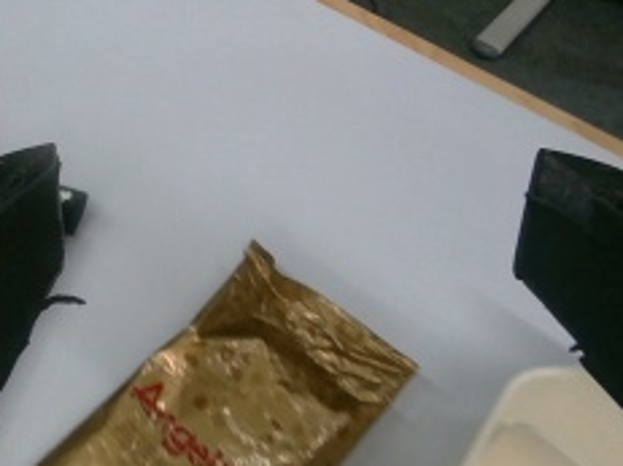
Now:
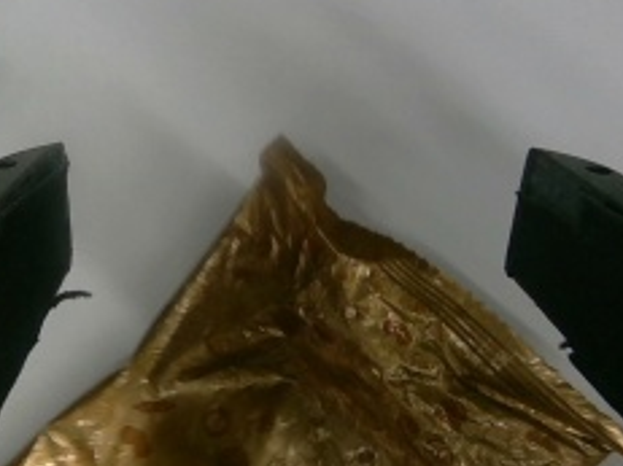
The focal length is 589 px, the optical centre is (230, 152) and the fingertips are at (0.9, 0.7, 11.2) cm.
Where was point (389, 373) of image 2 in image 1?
[307, 345]
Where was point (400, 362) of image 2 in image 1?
[312, 341]
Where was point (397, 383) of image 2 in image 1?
[310, 349]
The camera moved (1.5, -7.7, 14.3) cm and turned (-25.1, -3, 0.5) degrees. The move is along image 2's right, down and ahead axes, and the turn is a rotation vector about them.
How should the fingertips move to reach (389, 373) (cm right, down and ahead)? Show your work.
Same point in image 1: (307, 345)
Lens distortion: small
With the camera's turn undone = (307, 345) rotated by (25.1, 3, -0.5) degrees = (336, 80)
Shift in y = 80 - 373 = -293 px
Pixels from centre = 80 - 152 = -72 px
Depth = (focal length * move down - pixels from centre * move ahead) / shift = (589 * (-7.7) - (-72) * 14.3) / (-293) = (-4535.3 - (-1029.6)) / (-293) = -3505.7 / (-293) = 12.0 cm
Right of the camera = (x - centre x) * depth / focal length = (389 - 230) * 12.0 / 589 = 3.2 cm
Down from the camera = (y - centre y) * depth / focal length = (373 - 152) * 12.0 / 589 = 4.5 cm
From the fingertips = (right, down, depth) - fingertips = (3.2, 4.5, 12.0) - (0.9, 0.7, 11.2) = (2.3, 3.8, 0.8) cm
Between the fingers? no
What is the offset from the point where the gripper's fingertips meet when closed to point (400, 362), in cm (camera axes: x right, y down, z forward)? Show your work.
Same point in image 1: (312, 341)
Lens distortion: small
With the camera's turn undone = (312, 341) rotated by (25.1, 3, -0.5) degrees = (341, 76)
Shift in y = 76 - 362 = -286 px
Pixels from centre = 76 - 152 = -76 px
Depth = (focal length * move down - pixels from centre * move ahead) / shift = (589 * (-7.7) - (-76) * 14.3) / (-286) = (-4535.3 - (-1086.8)) / (-286) = -3448.5 / (-286) = 12.1 cm
Right of the camera = (x - centre x) * depth / focal length = (400 - 230) * 12.1 / 589 = 3.5 cm
Down from the camera = (y - centre y) * depth / focal length = (362 - 152) * 12.1 / 589 = 4.3 cm
From the fingertips = (right, down, depth) - fingertips = (3.5, 4.3, 12.1) - (0.9, 0.7, 11.2) = (2.6, 3.6, 0.9) cm
Between the fingers? no
